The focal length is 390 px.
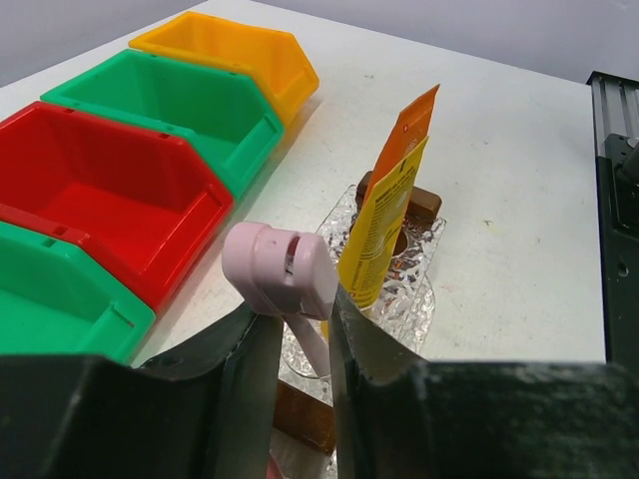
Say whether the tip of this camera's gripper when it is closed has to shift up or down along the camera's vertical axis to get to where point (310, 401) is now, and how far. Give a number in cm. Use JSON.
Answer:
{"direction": "down", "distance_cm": 5.3}

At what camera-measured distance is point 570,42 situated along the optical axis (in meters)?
0.629

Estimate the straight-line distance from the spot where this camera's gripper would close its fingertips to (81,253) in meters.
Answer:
0.156

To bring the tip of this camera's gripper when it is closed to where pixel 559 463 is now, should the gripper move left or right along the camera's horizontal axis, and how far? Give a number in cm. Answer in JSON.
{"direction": "right", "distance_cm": 2.3}

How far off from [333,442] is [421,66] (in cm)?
61.0

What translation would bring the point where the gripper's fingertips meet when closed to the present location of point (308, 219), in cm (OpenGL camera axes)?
(-0.4, 4.1, -22.1)

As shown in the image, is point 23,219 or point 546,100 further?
point 546,100

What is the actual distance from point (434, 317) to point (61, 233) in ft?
0.871

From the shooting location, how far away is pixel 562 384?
0.032m

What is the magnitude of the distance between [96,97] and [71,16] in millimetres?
317

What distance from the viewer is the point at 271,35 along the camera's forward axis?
1.525 ft

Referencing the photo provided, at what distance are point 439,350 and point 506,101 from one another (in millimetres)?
440

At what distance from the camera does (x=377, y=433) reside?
0.047m

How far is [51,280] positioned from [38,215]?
131 millimetres

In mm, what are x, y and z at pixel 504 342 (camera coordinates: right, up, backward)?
(143, -76, -298)

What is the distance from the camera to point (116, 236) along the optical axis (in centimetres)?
33.5

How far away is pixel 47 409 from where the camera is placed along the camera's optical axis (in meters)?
0.031

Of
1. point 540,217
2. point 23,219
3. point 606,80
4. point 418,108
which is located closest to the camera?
point 418,108

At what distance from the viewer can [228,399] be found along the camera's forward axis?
6.5 centimetres

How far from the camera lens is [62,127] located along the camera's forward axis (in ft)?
1.075

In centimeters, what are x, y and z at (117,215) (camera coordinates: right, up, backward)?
(-18.1, 2.6, -35.2)

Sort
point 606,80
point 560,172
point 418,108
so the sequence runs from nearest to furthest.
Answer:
point 418,108, point 560,172, point 606,80

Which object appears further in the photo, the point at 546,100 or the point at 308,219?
the point at 546,100

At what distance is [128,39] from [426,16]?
504mm

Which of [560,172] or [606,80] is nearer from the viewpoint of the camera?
[560,172]

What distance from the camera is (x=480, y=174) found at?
0.441 metres

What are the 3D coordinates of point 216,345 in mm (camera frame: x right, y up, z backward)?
(-22, -22, -84)
